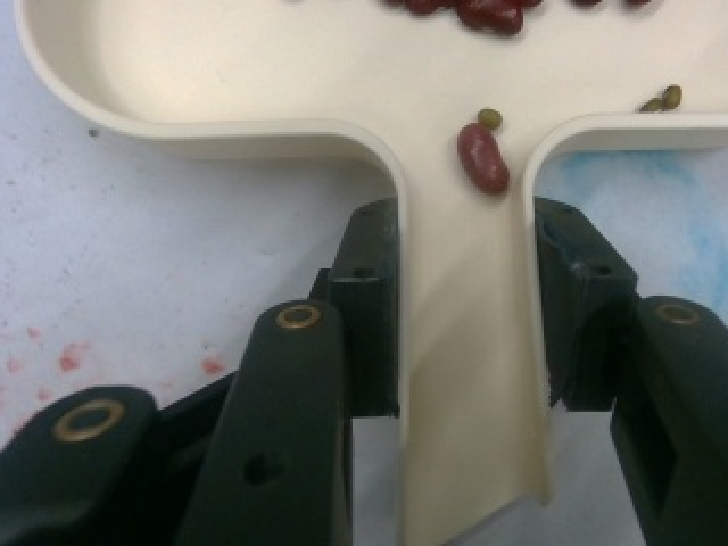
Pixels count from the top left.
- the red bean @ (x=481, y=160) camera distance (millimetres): 100
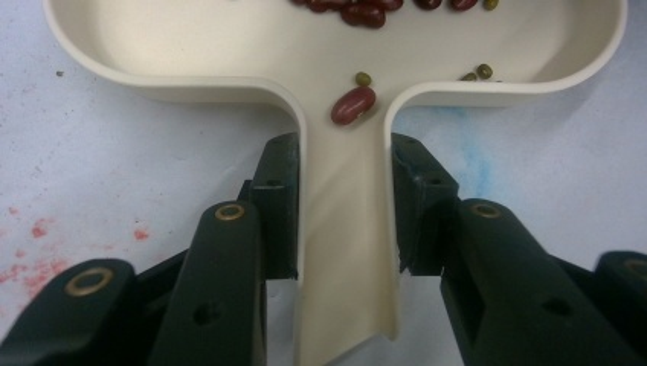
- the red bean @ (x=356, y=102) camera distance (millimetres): 104
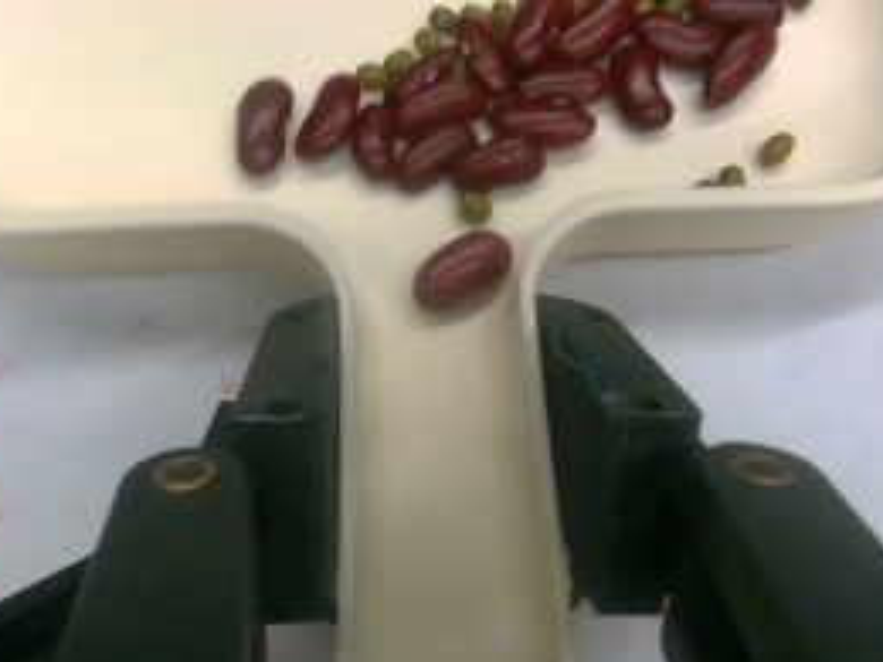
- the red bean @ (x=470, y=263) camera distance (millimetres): 103
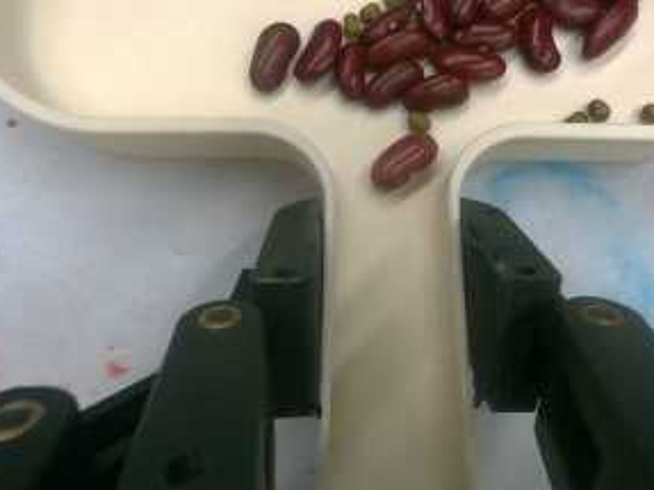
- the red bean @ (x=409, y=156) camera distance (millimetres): 101
